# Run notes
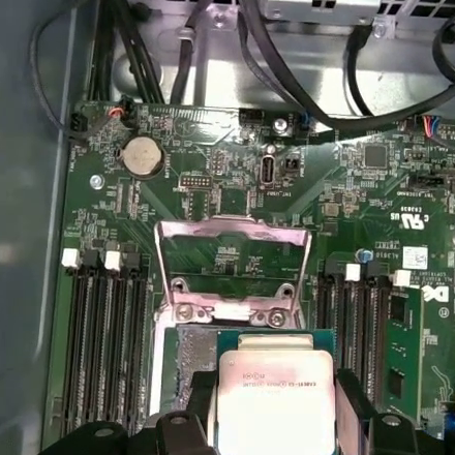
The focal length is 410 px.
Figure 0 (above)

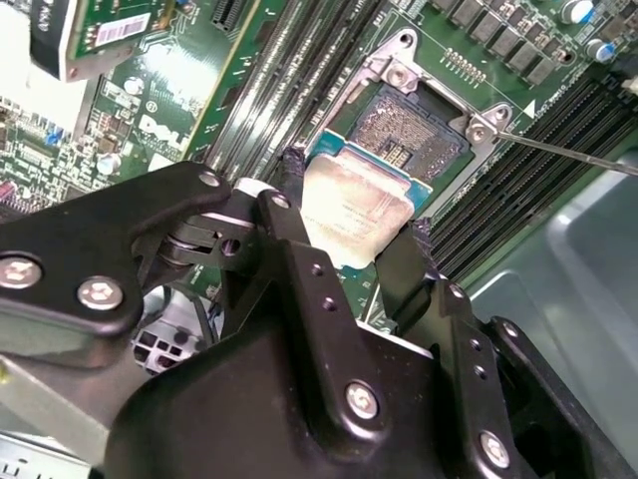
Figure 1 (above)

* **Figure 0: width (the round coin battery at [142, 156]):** 0.9 inches
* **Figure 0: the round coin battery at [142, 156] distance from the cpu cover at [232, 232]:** 2.4 inches
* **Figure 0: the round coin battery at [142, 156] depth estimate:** 8.3 inches
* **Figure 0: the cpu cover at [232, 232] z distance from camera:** 8.4 inches
